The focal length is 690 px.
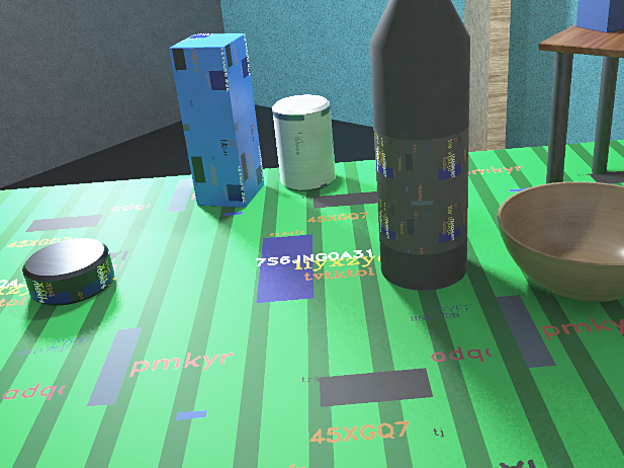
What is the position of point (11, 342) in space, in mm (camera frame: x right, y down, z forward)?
(-278, 100, 652)

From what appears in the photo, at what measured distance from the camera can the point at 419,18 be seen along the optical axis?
55.8 cm

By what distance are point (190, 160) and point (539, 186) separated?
42.0 centimetres

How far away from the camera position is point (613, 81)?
31.88 inches

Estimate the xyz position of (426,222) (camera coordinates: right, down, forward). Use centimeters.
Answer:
(10.6, -1.1, 63.1)

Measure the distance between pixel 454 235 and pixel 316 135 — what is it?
28.2cm

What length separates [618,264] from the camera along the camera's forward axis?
0.552 metres

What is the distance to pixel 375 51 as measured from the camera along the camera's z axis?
0.585 metres

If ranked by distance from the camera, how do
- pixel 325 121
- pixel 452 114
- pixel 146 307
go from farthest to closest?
pixel 325 121
pixel 146 307
pixel 452 114

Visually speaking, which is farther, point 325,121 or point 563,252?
point 325,121

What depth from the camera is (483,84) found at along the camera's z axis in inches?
107.92

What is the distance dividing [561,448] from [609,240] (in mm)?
285

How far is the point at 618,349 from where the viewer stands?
560 mm

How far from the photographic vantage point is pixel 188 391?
0.566 meters

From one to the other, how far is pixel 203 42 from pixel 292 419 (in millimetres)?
476

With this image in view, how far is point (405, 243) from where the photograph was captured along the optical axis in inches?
25.51

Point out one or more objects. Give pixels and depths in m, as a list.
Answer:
- bottle (421, 128): 0.589 m
- box (218, 118): 0.821 m

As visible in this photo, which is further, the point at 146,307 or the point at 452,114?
the point at 146,307
